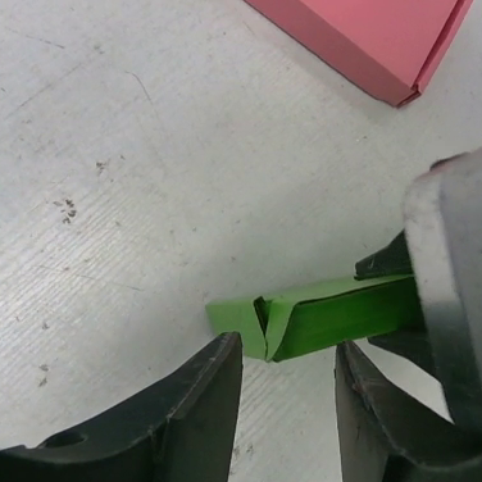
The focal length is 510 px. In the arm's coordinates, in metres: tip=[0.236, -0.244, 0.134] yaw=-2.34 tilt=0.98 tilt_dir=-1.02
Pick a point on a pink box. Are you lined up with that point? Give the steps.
Pink box: at (385, 31)
Going straight down, the gripper lands at: (286, 348)
Offset right in the picture: about 0.082 m
Offset up in the picture: about 0.163 m
Picture right, in the arm's axes = (cos(yaw), sin(yaw)) = (cos(-2.34), sin(-2.34)) = (-0.696, -0.718)
Picture up, in the arm's axes = (-sin(yaw), cos(yaw)) = (0.718, -0.696)
Move = offset right * picture right + offset up * picture up = 0.082 * (-0.696, -0.718) + 0.163 * (0.718, -0.696) = (0.060, -0.172) m
Target = tip + move = (0.236, -0.244) + (0.060, -0.172) = (0.296, -0.416) m
Distance to move = sqrt(0.060^2 + (-0.172)^2) = 0.182 m
Lined up (within 0.02 m)? 0.182 >= 0.02, so no
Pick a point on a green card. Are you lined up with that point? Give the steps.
Green card: at (282, 326)
Going straight down, the gripper lands at: (286, 348)
Offset right in the picture: about 0.006 m
Offset up in the picture: about 0.005 m
Picture right, in the arm's axes = (cos(yaw), sin(yaw)) = (cos(-2.34), sin(-2.34)) = (-0.696, -0.718)
Picture up, in the arm's axes = (-sin(yaw), cos(yaw)) = (0.718, -0.696)
Move = offset right * picture right + offset up * picture up = 0.006 * (-0.696, -0.718) + 0.005 * (0.718, -0.696) = (-0.001, -0.008) m
Target = tip + move = (0.236, -0.244) + (-0.001, -0.008) = (0.235, -0.252) m
Distance to move = sqrt((-0.001)^2 + (-0.008)^2) = 0.008 m
Lined up (within 0.02 m)? 0.008 < 0.02, so yes
